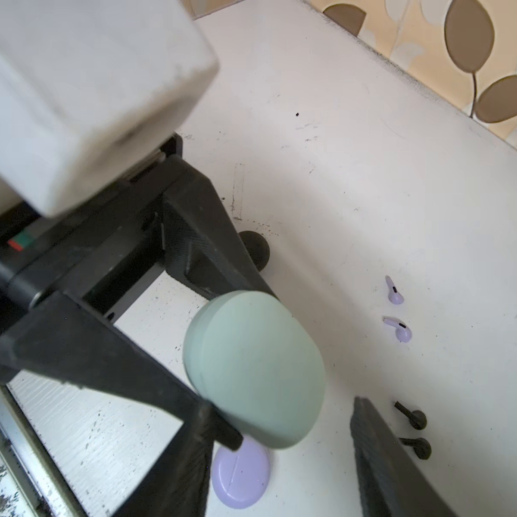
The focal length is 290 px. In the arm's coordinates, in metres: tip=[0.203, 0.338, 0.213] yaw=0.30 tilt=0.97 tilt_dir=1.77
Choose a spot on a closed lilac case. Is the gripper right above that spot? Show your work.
Closed lilac case: at (240, 474)
Where the gripper would land: (276, 416)
Gap right in the image ≈ -0.007 m
Gap up in the image ≈ -0.039 m
Image right, in the arm's axes = (cos(yaw), sin(yaw)) = (cos(0.30), sin(0.30)) = (0.955, 0.296)
Image up, in the arm's axes = (-sin(yaw), cos(yaw)) = (-0.296, 0.955)
Move = gap right · image right + gap up · image up = -0.007 · (0.955, 0.296) + (-0.039) · (-0.296, 0.955) = (0.005, -0.039) m
New position = tip + move = (0.203, 0.338) + (0.005, -0.039) = (0.208, 0.299) m
Length of the move = √(0.005² + (-0.039)²) = 0.039 m
Lined up (within 0.02 m)? 0.039 ≥ 0.02, so no
